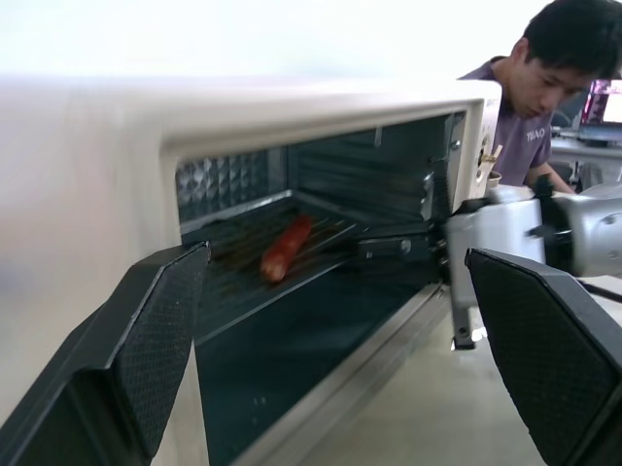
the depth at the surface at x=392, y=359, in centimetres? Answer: 27.0 cm
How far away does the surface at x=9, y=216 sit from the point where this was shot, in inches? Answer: 4.2 in
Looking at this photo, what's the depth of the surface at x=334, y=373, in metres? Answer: 0.250 m
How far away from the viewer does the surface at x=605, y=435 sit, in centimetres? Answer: 6.0 cm
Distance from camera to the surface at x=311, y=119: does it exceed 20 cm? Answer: no
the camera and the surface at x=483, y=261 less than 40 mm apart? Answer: no
